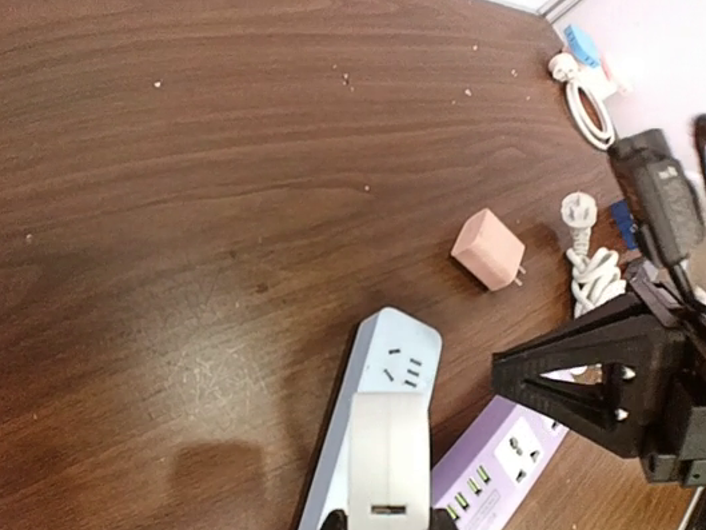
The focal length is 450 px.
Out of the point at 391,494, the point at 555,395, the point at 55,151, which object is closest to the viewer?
the point at 391,494

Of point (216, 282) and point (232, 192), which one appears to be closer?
point (216, 282)

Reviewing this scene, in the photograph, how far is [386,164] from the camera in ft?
1.043

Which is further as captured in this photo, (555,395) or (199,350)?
(199,350)

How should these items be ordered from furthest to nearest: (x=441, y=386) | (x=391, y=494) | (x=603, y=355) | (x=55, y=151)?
(x=441, y=386)
(x=55, y=151)
(x=603, y=355)
(x=391, y=494)

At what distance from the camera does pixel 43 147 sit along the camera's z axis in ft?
0.679

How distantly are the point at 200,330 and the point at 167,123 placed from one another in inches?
4.99

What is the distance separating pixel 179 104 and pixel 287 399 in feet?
0.617

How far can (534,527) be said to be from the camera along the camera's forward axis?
27.1 cm

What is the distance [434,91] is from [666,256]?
0.916 feet

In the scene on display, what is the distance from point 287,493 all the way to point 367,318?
0.111m

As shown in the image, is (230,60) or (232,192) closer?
(232,192)

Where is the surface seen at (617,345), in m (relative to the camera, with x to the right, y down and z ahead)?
(0.107, 0.031, 0.159)

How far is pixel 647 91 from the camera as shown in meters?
0.561

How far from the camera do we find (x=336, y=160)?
297 millimetres

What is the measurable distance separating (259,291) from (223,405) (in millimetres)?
64

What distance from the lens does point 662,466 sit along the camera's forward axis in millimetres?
144

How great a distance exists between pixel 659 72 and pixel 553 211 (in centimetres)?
39.1

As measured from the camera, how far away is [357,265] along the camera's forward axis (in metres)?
0.277

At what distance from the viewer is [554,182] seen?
0.423 m

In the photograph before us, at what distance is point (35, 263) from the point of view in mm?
189

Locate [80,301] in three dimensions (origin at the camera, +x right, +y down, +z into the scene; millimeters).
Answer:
(-135, 16, 195)

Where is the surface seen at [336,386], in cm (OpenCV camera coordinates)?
(-0.9, 6.7, 24.4)
